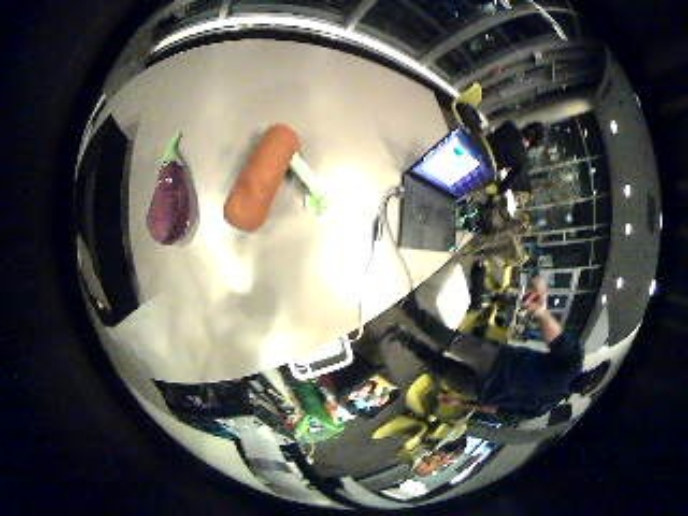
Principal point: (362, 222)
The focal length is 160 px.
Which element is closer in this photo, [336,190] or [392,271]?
[336,190]

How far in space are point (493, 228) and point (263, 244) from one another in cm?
160.6

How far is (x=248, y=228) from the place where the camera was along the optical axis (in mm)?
229

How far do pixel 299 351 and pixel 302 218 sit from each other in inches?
12.41

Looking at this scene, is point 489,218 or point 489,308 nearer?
point 489,218

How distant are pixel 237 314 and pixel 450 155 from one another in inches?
27.44

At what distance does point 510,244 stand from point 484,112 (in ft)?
11.937

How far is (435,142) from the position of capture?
2.329 ft

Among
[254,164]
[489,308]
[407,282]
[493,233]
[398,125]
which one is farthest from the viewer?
[489,308]

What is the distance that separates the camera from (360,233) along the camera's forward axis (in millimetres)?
421

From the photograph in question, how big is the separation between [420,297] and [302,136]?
143.9 centimetres

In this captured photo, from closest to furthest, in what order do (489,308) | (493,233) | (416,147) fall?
(416,147)
(493,233)
(489,308)

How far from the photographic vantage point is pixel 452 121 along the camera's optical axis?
244.4 centimetres

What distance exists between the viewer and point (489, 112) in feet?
9.234

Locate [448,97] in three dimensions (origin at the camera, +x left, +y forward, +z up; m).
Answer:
(-1.656, 2.559, 2.395)

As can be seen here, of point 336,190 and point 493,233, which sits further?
point 493,233

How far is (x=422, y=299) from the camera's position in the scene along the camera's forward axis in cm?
128.0

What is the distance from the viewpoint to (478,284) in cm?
207.0

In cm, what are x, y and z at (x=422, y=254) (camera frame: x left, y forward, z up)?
(-20.2, 55.4, -13.8)

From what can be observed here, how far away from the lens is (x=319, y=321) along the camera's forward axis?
0.327 m

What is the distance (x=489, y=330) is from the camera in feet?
5.479

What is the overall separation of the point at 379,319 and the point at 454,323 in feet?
2.541

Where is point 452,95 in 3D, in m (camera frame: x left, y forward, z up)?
(-1.498, 2.158, 2.095)
